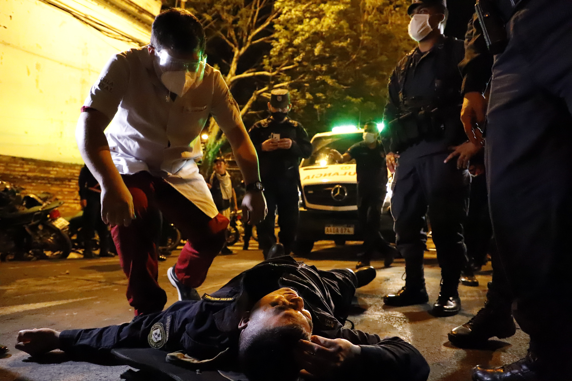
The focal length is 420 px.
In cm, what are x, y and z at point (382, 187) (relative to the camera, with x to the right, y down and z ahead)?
(137, -5, 603)

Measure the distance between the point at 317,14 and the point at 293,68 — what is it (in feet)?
6.17

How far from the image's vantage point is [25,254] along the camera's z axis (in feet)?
22.6

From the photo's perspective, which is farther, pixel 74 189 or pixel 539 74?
pixel 74 189

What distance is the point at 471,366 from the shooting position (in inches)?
80.2

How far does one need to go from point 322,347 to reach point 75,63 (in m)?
11.0

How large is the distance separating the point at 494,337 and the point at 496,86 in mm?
1588

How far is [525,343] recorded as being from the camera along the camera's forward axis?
7.73ft

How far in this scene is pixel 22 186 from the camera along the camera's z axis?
9516 mm

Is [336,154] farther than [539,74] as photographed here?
Yes

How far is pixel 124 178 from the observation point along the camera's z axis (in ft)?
7.90

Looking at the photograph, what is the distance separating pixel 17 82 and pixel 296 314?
970 centimetres

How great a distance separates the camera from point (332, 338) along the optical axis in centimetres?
183

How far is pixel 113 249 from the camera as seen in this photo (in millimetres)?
7648

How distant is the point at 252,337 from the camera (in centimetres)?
161

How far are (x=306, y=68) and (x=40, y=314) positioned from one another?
40.5 ft

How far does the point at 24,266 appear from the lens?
19.5 feet

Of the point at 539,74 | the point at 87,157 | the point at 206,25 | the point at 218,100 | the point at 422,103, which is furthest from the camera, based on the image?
the point at 206,25

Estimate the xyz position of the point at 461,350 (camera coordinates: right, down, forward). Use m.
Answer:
(0.95, 0.86, 2.29)

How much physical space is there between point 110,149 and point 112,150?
0.05 meters

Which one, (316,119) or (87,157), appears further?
(316,119)

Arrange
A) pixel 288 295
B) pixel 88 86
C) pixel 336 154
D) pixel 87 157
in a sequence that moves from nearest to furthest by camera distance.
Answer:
pixel 288 295 < pixel 87 157 < pixel 336 154 < pixel 88 86

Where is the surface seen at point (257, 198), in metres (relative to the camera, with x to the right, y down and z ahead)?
(-0.18, 0.05, 2.70)
